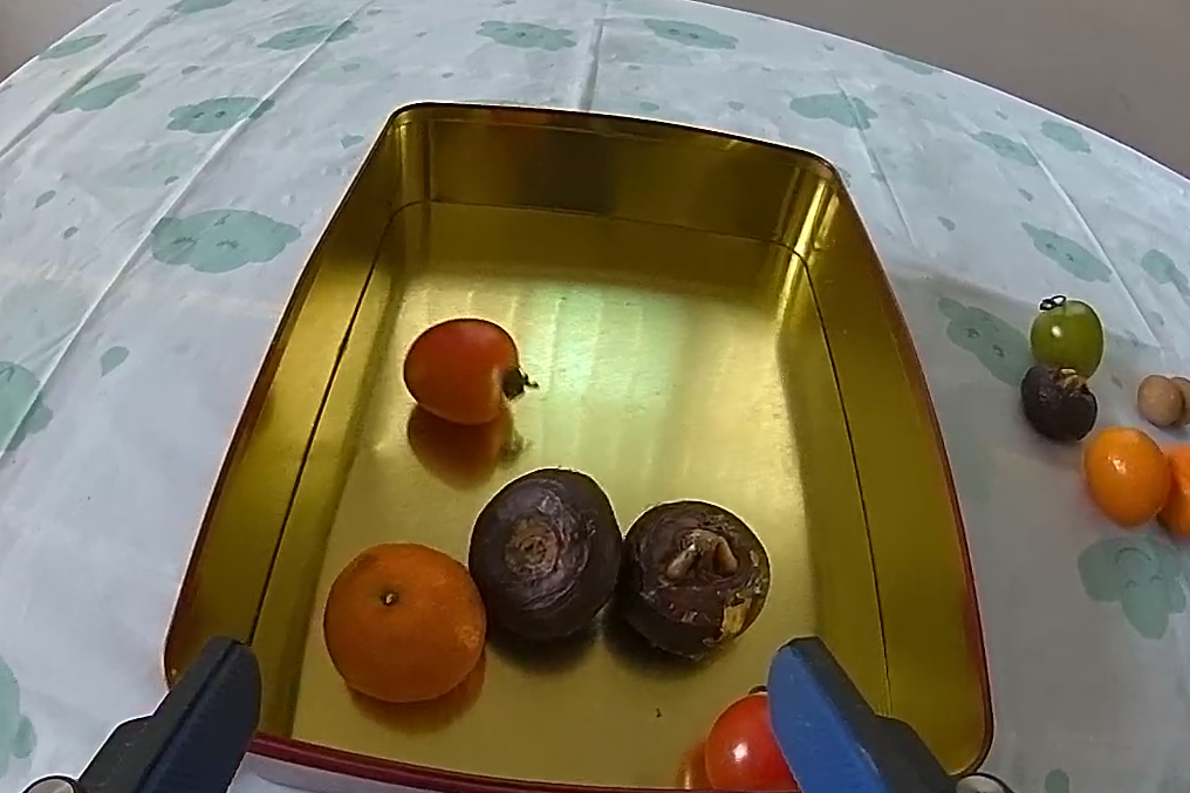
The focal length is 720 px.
Prompt: If the red-orange tomato-like fruit at (463, 375) were shoved sideways into the green tomato at (1068, 337), which side of the red-orange tomato-like fruit at (463, 375) would take the hit, left or right, as the camera sees it?
Response: right

Prompt: Someone faces the lens and wants the dark brown fruit at (697, 571). Starting from the green tomato at (1068, 337), which way should they reach, their right or left?
Response: right

Prompt: Spin the picture half a turn in its own plane. Which side of the dark brown fruit at (697, 571) is the red-orange tomato-like fruit at (463, 375) on then, left or right?
Response: right

